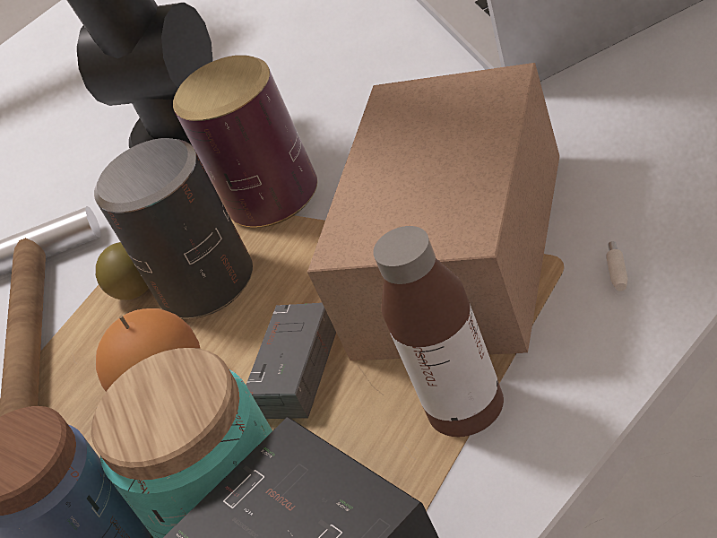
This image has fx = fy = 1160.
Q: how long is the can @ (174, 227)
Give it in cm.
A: At its longest, the can @ (174, 227) measures roughly 12.7 cm.
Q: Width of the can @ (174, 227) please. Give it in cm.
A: The span of the can @ (174, 227) from edge to edge is 7.2 cm.
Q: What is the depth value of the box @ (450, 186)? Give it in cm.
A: The range from the camera to the box @ (450, 186) is 70.3 cm.
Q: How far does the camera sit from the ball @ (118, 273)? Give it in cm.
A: The distance between the camera and the ball @ (118, 273) comes out to 83.2 cm.
